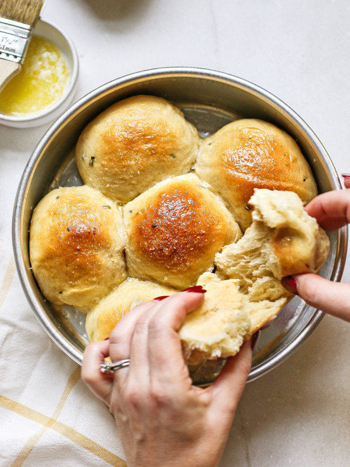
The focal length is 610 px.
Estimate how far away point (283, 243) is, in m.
0.41
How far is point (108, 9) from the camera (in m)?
0.56
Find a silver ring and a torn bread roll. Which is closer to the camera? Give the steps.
Silver ring: pixel (114, 365), depth ≈ 37.5 cm
Torn bread roll: pixel (254, 276), depth ≈ 43.7 cm
Depths: 37.5 < 43.7
Closer: silver ring
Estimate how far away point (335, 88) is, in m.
0.55
